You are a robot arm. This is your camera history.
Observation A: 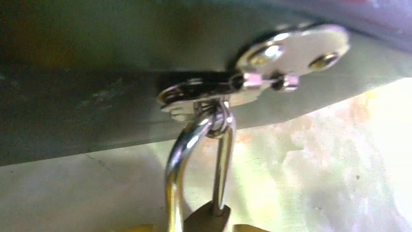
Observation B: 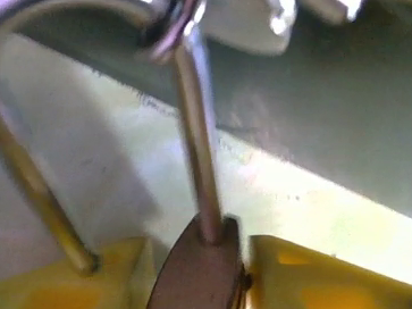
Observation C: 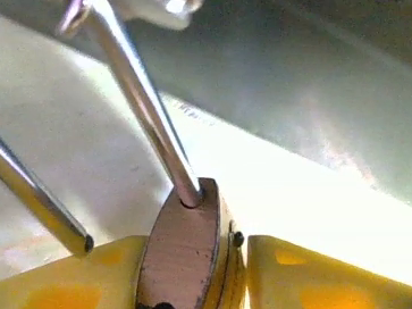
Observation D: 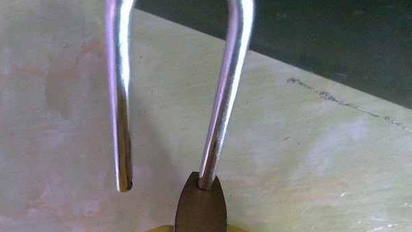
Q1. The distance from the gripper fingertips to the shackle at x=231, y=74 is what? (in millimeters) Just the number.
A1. 55

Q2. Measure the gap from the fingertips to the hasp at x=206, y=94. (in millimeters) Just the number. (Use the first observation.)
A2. 53

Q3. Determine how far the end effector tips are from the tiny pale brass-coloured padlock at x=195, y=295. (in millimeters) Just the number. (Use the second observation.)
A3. 19

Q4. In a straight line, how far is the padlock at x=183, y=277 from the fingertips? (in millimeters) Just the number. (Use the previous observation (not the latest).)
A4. 19

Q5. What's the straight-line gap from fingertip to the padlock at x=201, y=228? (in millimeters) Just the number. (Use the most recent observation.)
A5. 24

